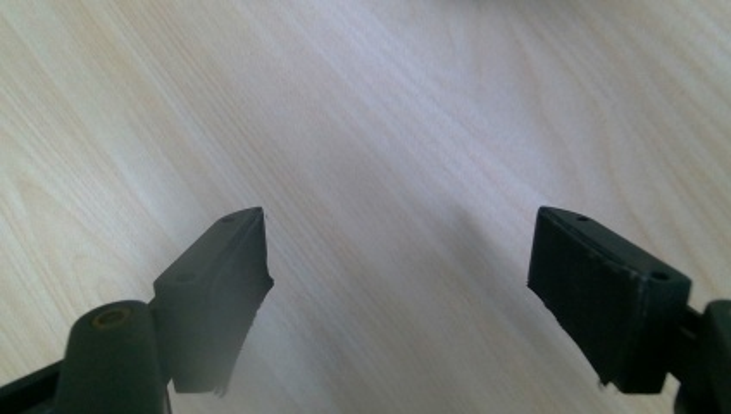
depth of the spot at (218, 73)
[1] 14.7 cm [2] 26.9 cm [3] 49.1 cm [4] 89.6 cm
[1] 14.7 cm

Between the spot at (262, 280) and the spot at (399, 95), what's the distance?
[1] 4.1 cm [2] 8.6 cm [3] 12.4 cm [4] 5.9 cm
[2] 8.6 cm

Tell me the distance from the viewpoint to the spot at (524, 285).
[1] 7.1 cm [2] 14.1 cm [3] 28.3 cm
[2] 14.1 cm

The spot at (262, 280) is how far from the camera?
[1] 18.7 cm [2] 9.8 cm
[2] 9.8 cm

